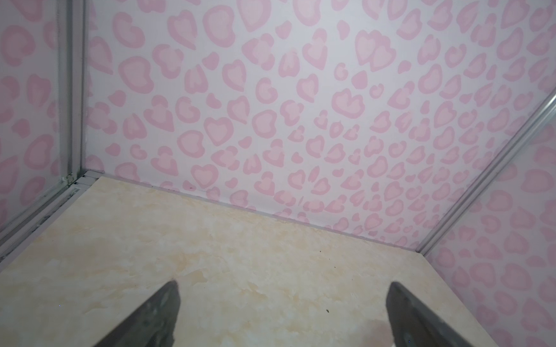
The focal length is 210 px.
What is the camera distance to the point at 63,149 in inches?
19.22

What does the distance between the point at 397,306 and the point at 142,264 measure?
17.38 inches

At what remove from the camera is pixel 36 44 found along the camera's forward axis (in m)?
0.365

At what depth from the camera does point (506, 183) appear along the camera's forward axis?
712 mm

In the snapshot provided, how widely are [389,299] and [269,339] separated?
369 millimetres

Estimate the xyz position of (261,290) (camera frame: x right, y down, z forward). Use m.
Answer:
(-0.034, 0.228, 0.448)

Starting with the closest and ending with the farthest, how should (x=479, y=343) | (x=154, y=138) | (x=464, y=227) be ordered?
(x=154, y=138)
(x=479, y=343)
(x=464, y=227)

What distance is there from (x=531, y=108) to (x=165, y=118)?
1095mm

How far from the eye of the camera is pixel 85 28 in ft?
1.372

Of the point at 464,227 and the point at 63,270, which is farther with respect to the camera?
the point at 464,227

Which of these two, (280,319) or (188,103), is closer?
(280,319)

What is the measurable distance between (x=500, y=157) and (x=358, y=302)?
2.270 ft

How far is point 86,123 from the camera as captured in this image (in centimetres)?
49.8

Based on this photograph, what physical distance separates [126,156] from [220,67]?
0.320 meters

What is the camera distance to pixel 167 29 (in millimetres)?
446

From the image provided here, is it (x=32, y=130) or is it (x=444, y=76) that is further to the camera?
(x=444, y=76)

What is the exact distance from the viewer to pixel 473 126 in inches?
26.31

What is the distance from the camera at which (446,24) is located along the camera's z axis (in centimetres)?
52.4

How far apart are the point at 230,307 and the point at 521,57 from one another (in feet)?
3.142

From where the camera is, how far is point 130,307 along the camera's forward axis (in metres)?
0.338

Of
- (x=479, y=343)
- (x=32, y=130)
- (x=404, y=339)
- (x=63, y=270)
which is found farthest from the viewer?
(x=479, y=343)

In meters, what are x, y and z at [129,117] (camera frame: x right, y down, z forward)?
(-0.353, -0.124, 0.511)

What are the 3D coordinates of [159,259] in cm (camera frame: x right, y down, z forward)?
(-22.8, 15.4, 41.7)
